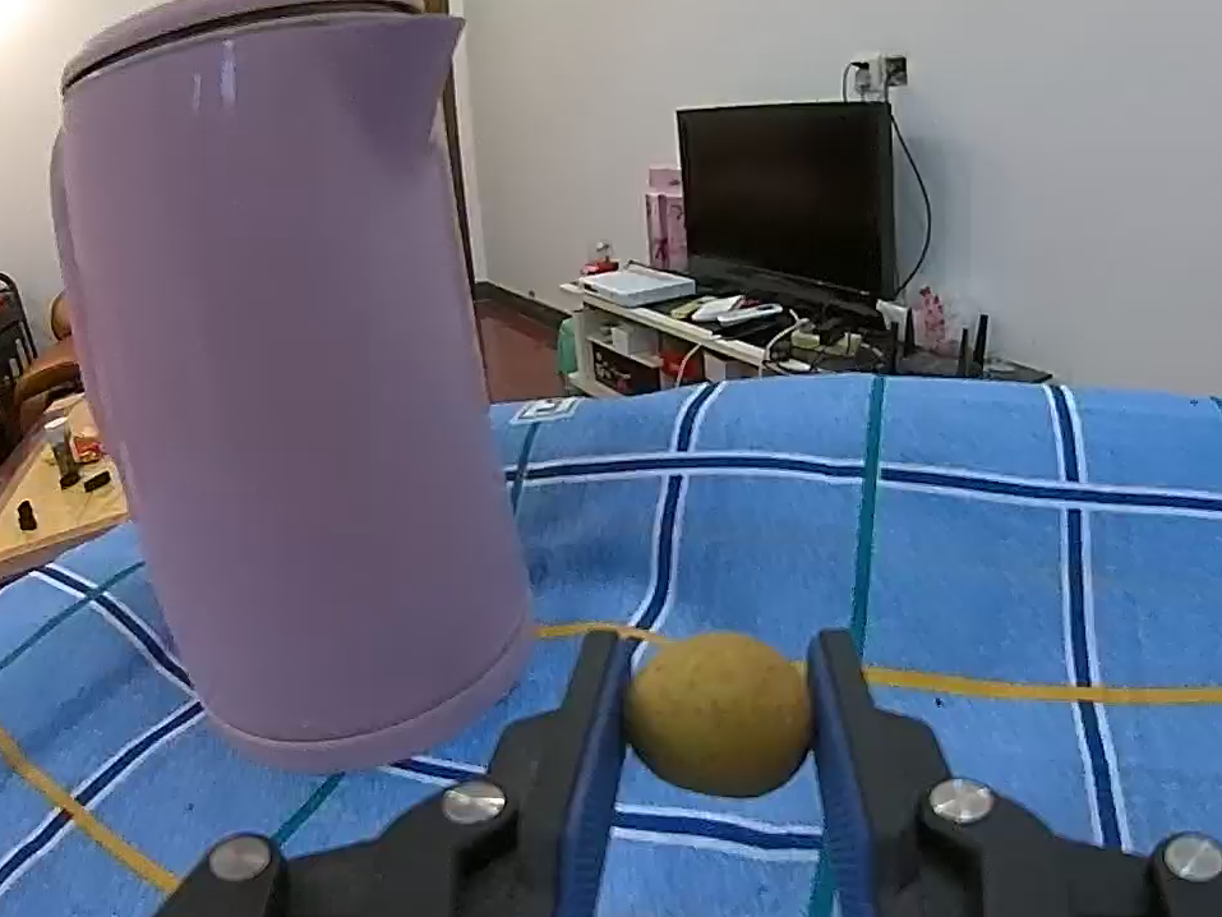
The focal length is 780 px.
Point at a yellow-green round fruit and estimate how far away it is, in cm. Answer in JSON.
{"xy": [720, 710], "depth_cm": 10.2}
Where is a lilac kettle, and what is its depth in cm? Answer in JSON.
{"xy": [252, 197], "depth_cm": 15.9}
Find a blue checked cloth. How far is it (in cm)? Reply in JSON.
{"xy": [1153, 618], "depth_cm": 24.5}
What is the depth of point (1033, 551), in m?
0.267
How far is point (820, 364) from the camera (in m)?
1.574
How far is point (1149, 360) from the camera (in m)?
1.309
